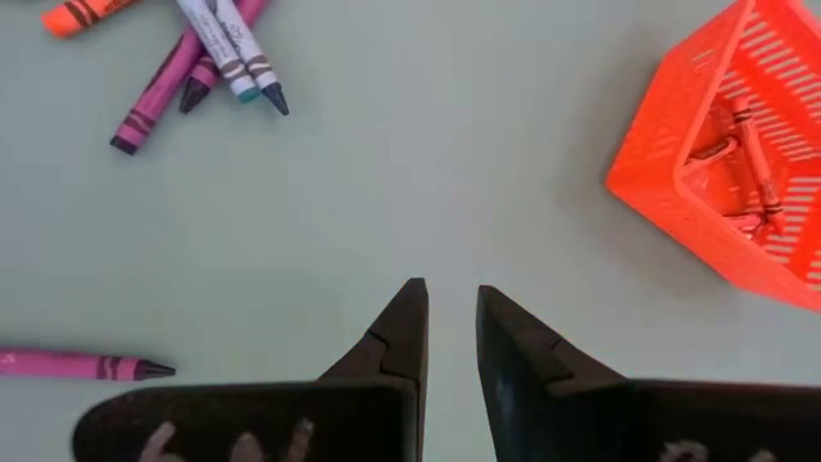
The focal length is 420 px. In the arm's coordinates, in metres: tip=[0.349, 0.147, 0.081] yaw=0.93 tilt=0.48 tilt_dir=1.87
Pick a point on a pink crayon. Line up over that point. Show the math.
Pink crayon: at (84, 366)
Spot straight below the gripper: (383, 277)
Error right in the picture ~ -0.111 m
Error up in the picture ~ -0.029 m
Picture right, in the arm's axes = (cos(yaw), sin(yaw)) = (cos(0.93), sin(0.93)) = (0.598, 0.802)
Picture up, in the arm's axes = (-sin(yaw), cos(yaw)) = (-0.802, 0.598)
Move = error right * picture right + error up * picture up = -0.111 * (0.598, 0.802) + (-0.029) * (-0.802, 0.598) = (-0.043, -0.106) m
Target = tip + move = (0.349, 0.147) + (-0.043, -0.106) = (0.306, 0.041) m
Length of the move = sqrt((-0.043)**2 + (-0.106)**2) = 0.114 m
Lined up already (within 0.02 m)? 0.114 >= 0.02, so no
